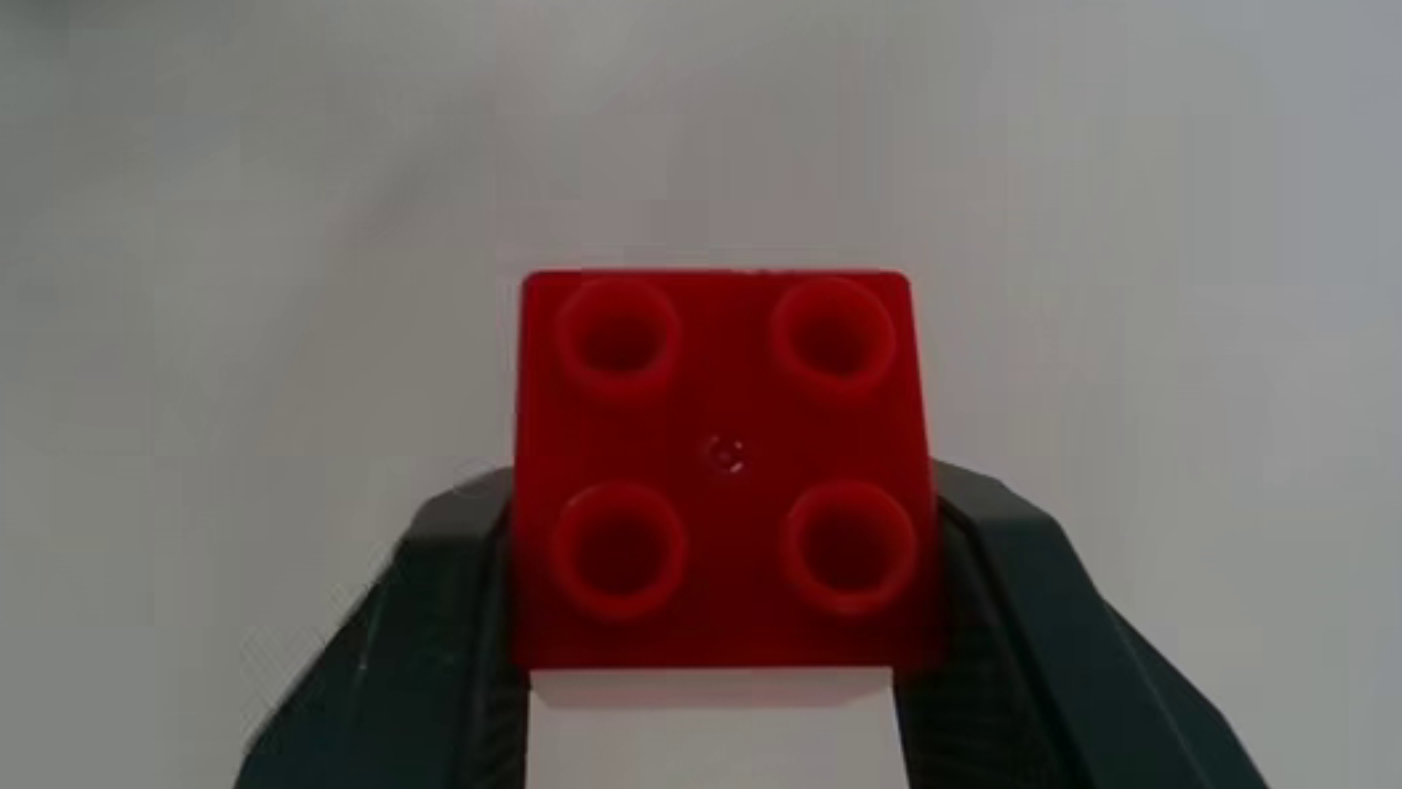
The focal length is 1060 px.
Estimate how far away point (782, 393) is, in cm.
8.1
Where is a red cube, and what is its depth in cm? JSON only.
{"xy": [723, 473], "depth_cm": 7.9}
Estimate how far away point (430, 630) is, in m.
0.066
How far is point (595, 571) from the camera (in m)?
0.077
